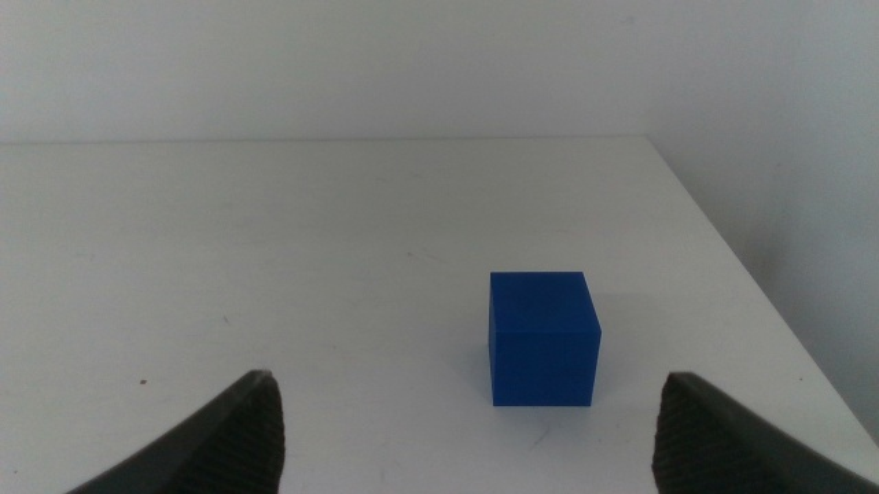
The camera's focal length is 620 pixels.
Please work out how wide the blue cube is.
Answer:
around 0.052 m
